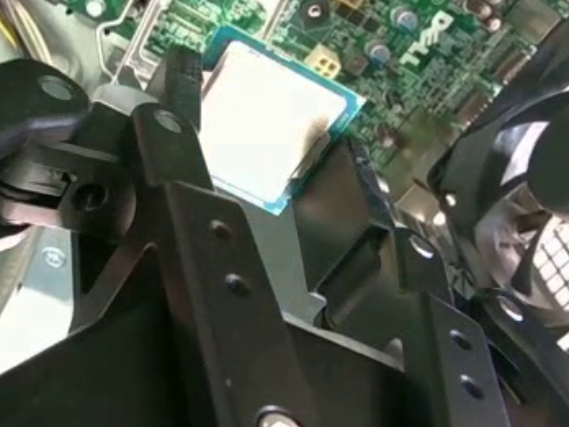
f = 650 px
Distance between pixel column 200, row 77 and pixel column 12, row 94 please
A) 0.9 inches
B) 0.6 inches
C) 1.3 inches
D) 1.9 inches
D
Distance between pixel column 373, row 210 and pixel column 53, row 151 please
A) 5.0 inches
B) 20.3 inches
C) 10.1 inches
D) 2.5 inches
D
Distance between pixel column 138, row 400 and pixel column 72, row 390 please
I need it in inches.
0.3 inches
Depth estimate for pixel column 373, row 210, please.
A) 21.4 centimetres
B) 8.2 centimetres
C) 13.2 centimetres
C
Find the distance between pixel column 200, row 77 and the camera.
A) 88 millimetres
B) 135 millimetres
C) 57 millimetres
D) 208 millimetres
B
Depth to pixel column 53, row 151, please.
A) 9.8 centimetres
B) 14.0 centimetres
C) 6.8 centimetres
A
